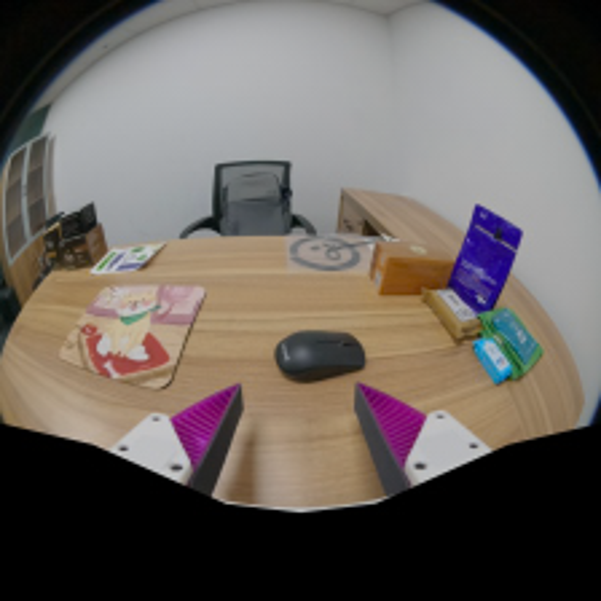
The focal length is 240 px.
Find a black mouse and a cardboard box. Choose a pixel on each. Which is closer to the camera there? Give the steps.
Black mouse: pixel (309, 355), depth ≈ 25.3 cm
Cardboard box: pixel (398, 266), depth ≈ 36.8 cm
Comparison: 25.3 < 36.8
Closer: black mouse
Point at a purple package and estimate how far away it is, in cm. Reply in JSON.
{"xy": [484, 258], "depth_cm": 34.0}
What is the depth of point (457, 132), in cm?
69.7
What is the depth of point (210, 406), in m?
0.123
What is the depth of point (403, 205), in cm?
102.5
